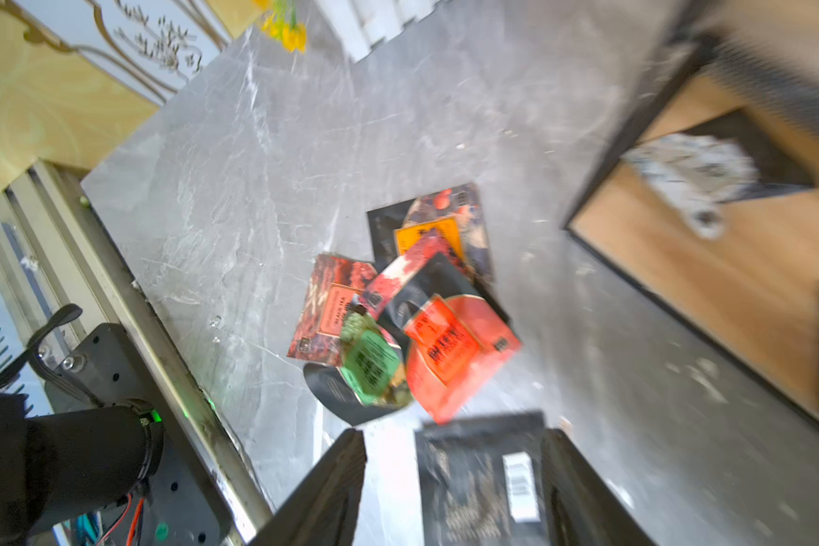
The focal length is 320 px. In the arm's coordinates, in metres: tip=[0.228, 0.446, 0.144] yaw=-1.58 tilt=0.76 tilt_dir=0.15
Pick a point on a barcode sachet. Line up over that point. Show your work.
Barcode sachet: at (480, 480)
Where the gripper would land: (476, 398)
Gap right in the image ≈ 0.001 m
Gap up in the image ≈ -0.047 m
Image right, in the arm's axes = (cos(yaw), sin(yaw)) = (cos(-1.58), sin(-1.58)) = (-0.009, -1.000)
Image up, in the arm's axes = (-sin(yaw), cos(yaw)) = (1.000, -0.009)
Move = gap right × image right + gap up × image up = 0.001 × (-0.009, -1.000) + (-0.047) × (1.000, -0.009) = (-0.047, -0.001) m
Goal = tip + move = (0.228, 0.446) + (-0.047, -0.001) = (0.181, 0.445) m
Distance to move = √((-0.047)² + (-0.001)²) = 0.047 m
Lined up already (within 0.02 m)? 0.047 ≥ 0.02, so no
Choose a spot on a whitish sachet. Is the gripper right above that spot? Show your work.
Whitish sachet: at (691, 170)
Where the gripper would land: (476, 398)
Gap right in the image ≈ 0.154 m
Gap up in the image ≈ 0.144 m
Image right, in the arm's axes = (cos(yaw), sin(yaw)) = (cos(-1.58), sin(-1.58)) = (-0.009, -1.000)
Image up, in the arm's axes = (-sin(yaw), cos(yaw)) = (1.000, -0.009)
Move = gap right × image right + gap up × image up = 0.154 × (-0.009, -1.000) + 0.144 × (1.000, -0.009) = (0.143, -0.155) m
Goal = tip + move = (0.228, 0.446) + (0.143, -0.155) = (0.371, 0.291) m
Distance to move = √(0.143² + (-0.155)²) = 0.211 m
Lined up (within 0.02 m)? 0.211 ≥ 0.02, so no
